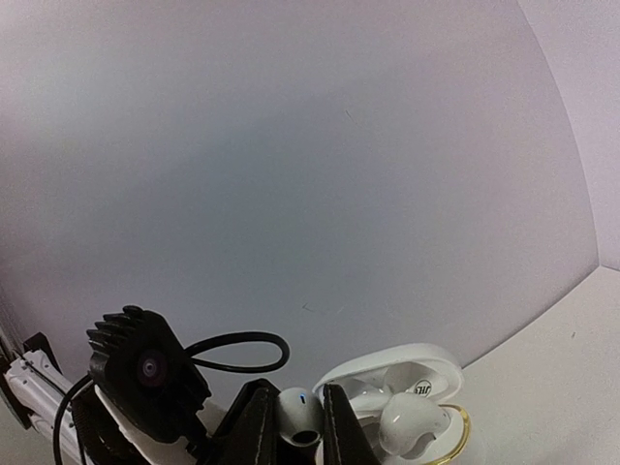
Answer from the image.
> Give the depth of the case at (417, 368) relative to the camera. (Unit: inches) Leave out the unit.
3.6
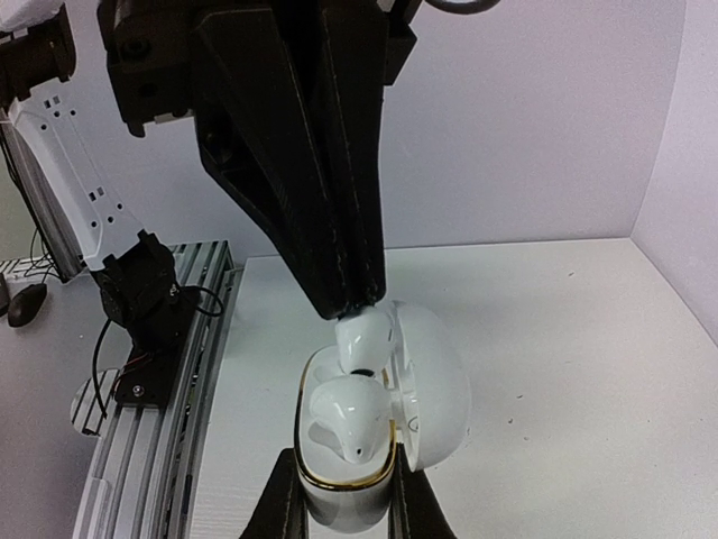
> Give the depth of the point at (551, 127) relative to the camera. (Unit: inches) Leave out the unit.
19.3
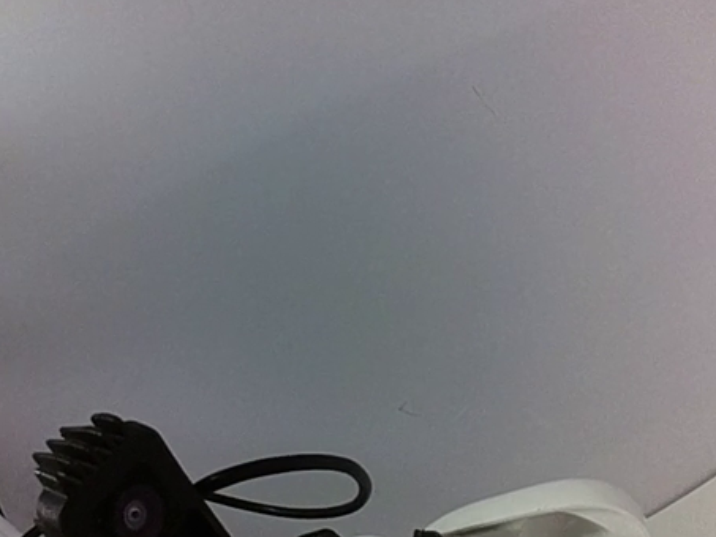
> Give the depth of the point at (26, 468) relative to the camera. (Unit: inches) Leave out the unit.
17.6
